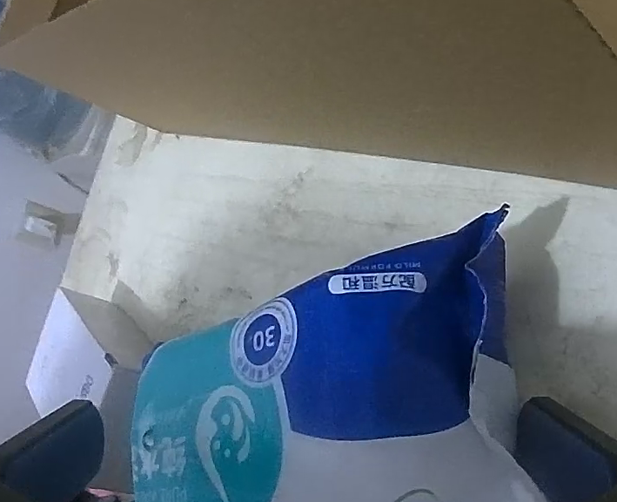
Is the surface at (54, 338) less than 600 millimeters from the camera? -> yes
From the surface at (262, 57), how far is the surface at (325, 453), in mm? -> My estimate is 92 millimeters.
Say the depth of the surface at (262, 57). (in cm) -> Approximately 15.2 centimeters.
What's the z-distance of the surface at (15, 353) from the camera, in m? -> It's about 1.287 meters away.
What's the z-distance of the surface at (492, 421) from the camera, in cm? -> Depth: 11.8 centimeters.
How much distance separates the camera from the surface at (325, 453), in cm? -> I'd say 11.3 centimeters.
